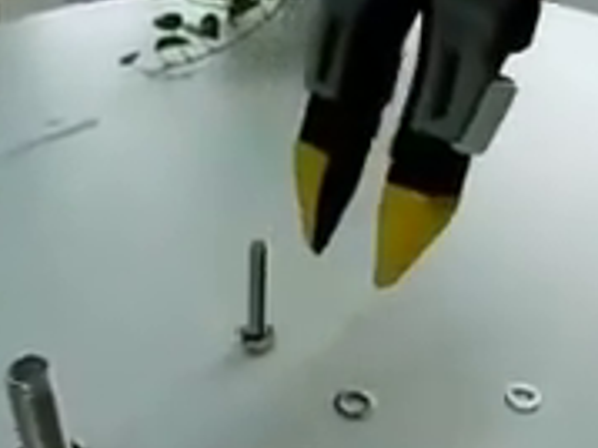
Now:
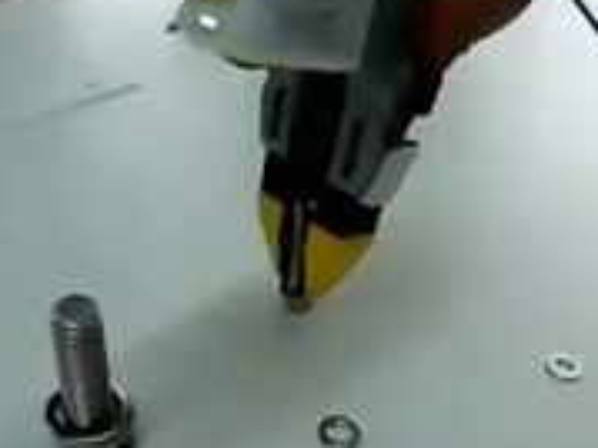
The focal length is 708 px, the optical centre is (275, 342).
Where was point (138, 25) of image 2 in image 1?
[97, 56]
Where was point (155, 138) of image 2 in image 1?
[112, 177]
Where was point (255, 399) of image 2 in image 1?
[214, 446]
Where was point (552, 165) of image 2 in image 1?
[510, 185]
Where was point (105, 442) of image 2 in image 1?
out of view
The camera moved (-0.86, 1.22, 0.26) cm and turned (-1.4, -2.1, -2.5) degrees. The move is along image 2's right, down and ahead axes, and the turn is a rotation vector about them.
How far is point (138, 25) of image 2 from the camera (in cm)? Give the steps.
Same point in image 1: (97, 56)
Lens distortion: too large to triangulate
Estimated depth ≈ 88.4 cm
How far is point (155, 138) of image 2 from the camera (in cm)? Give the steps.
Same point in image 1: (112, 177)
Lens distortion: too large to triangulate
Estimated depth ≈ 55.0 cm
